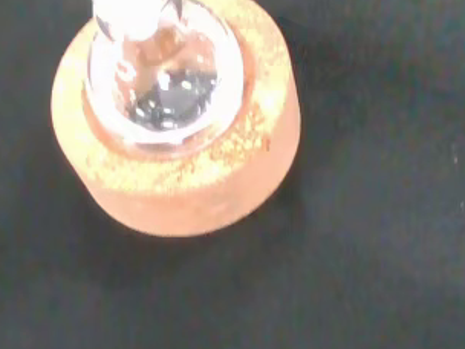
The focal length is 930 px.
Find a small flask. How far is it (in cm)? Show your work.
Position in the image: (176, 110)
Edges: (54, 89), (294, 89)
Size in pixels = 294 - 54 = 240 px
True size ≈ 8.0 cm
Distance = focal length × true size / size in pixels = 930 × 8.0 / 240 = 31.0 cm
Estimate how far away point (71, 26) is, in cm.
35.8
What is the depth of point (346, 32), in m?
0.33
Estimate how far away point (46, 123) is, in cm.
34.5
